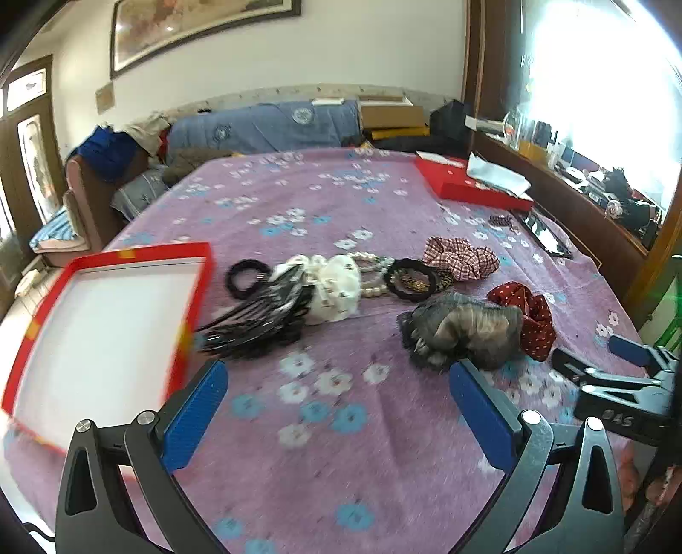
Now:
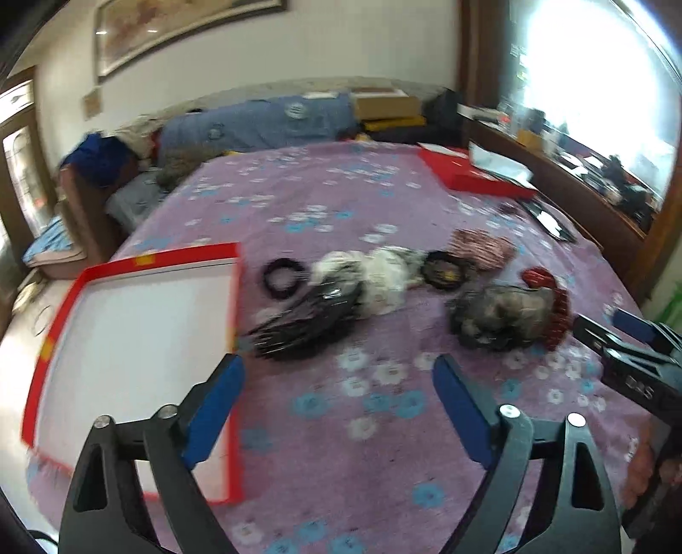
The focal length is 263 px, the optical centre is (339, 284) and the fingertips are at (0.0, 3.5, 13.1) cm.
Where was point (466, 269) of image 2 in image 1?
[439, 280]
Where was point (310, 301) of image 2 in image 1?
[262, 302]
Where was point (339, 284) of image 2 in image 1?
[287, 287]
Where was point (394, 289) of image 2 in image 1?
[344, 296]
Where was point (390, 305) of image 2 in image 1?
[342, 312]
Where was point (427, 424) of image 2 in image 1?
[363, 442]
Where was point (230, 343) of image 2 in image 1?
[183, 338]
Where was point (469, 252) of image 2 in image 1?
[442, 262]
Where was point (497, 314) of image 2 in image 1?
[449, 333]
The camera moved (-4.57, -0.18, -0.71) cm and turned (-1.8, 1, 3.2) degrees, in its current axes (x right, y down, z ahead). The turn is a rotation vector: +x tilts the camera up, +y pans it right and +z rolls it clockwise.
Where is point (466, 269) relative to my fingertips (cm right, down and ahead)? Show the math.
In image 1: (439, 280)
Lens distortion: too large to triangulate
Depth by eye ≈ 27.7 cm
Right of the camera ≈ 14.7 cm
Down from the camera ≈ -1.7 cm
From the fingertips = (right, down, depth) − fingertips = (14.7, -1.7, 27.7) − (0.0, 3.5, 13.1) = (14.7, -5.2, 14.6) cm
Would the fingertips close on that exact spot? no
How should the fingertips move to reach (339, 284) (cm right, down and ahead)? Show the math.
In image 1: (287, 287)
Lens distortion: small
Without the rotation = (287, 287) rotated by (1.8, -1, -3.2) degrees = (282, 282)
Shift in x = 282 − 339 = -57 px
Pixels from centre = 282 − 339 = -57 px
Depth = (focal length × move right − pixels from centre × move ahead) ÷ shift = (263 × (-4.57) − (-57) × (-0.71)) ÷ (-57) = (-1201.91 − 40.47) ÷ (-57) = -1242.38 ÷ (-57) = 21.8 cm
Right of the camera = (x − centre x) × depth ÷ focal length = (339 − 339) × 21.8 ÷ 263 = 0.0 cm
Down from the camera = (y − centre y) × depth ÷ focal length = (284 − 284) × 21.8 ÷ 263 = 0.0 cm
From the fingertips = (right, down, depth) − fingertips = (0.0, 0.0, 21.8) − (0.0, 3.5, 13.1) = (0.0, -3.5, 8.7) cm
Would the fingertips close on that exact spot? no
